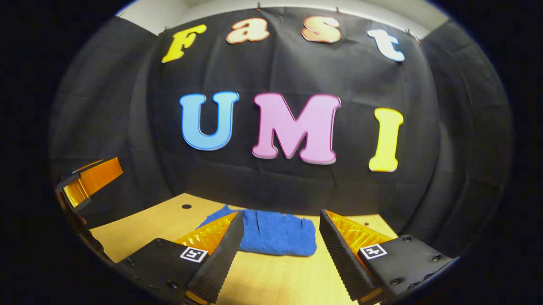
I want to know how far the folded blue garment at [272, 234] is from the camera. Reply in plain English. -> The estimated depth of the folded blue garment at [272, 234] from the camera is 20.7 in.
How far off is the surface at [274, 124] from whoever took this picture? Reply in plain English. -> The range from the camera to the surface at [274, 124] is 24.7 in.
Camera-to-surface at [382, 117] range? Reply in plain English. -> In this image, the depth of the surface at [382, 117] is roughly 21.9 in.
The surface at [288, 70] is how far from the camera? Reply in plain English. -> The range from the camera to the surface at [288, 70] is 23.4 in.
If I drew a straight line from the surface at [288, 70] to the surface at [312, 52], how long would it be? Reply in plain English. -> A straight line from the surface at [288, 70] to the surface at [312, 52] would be 6.7 in long.
